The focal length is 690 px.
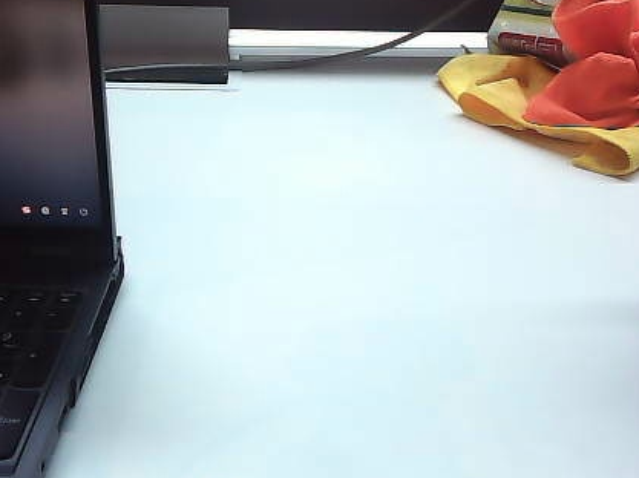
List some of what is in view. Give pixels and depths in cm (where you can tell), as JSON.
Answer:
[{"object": "orange cloth", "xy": [627, 45], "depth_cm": 59.2}, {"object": "cable", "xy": [389, 45]}, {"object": "yellow cloth", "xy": [497, 91], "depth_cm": 64.7}]

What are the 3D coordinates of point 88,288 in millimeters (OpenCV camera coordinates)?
(-117, 25, 348)

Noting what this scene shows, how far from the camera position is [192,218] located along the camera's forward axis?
0.449m

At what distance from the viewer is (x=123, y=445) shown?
286mm

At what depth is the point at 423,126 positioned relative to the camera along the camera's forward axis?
0.608 meters

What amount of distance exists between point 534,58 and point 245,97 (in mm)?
274

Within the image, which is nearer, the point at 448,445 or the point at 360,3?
the point at 448,445

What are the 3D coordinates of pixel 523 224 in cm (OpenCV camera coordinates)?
(13.3, -1.0, 46.6)

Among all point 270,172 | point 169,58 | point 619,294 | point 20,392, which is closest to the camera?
point 20,392

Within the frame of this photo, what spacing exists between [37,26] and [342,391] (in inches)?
8.65

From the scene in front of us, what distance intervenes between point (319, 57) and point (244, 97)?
0.144 meters

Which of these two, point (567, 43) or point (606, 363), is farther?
point (567, 43)

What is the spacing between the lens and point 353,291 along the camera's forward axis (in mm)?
389

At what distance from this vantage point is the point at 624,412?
321 millimetres

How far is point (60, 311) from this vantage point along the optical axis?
0.330 metres

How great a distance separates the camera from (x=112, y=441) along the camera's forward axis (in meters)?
0.287

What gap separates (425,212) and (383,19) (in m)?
0.387

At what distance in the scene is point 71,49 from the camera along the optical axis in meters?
0.320
